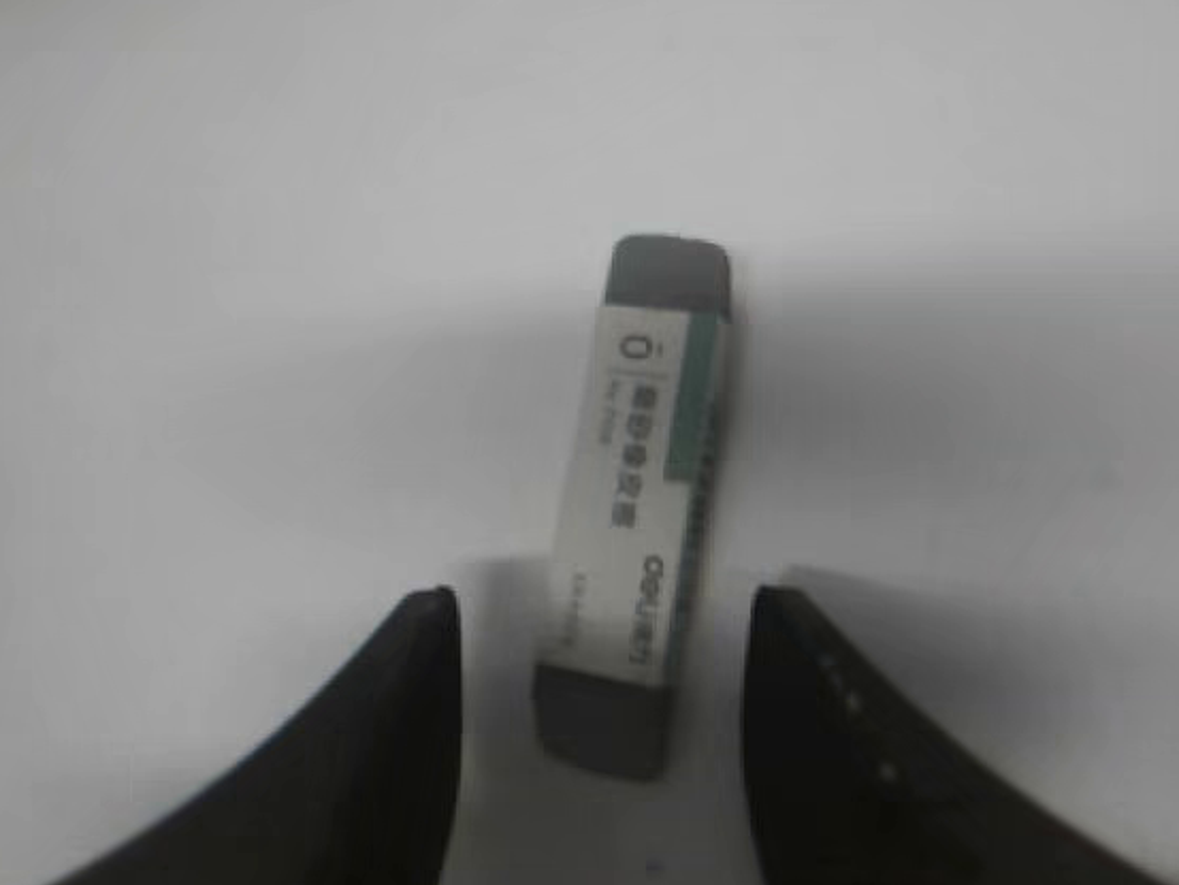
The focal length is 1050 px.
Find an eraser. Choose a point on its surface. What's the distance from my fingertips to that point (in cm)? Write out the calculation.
Where the fingertips would meet: at (601, 699), depth ≈ 12.0 cm
Eraser: at (632, 512), depth ≈ 12.3 cm
Ahead = object depth - fingertip depth = 12.3 - 12.0 = 0.3 cm
Right of the fingertips ≈ 0.4 cm
Down from the fingertips ≈ -2.1 cm
Distance = sqrt(ahead^2 + right^2 + down^2) = sqrt(0.3^2 + 0.4^2 + (-2.1)^2) = 2.2 cm
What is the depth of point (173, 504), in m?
0.151
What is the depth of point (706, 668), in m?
0.125
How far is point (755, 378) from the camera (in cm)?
13.1
